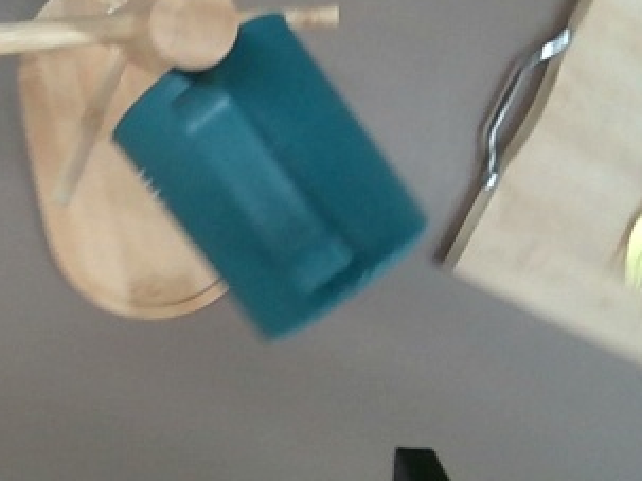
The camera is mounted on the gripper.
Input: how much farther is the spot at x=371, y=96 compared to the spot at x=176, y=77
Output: The spot at x=371, y=96 is farther by 11.3 inches.
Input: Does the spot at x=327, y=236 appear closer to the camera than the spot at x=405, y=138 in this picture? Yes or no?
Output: yes
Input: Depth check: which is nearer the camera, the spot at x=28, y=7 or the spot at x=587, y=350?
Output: That would be the spot at x=28, y=7.
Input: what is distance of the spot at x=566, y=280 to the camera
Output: I'd say 23.9 inches.
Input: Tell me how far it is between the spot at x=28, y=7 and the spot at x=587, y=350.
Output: Somewhere around 18.3 inches.
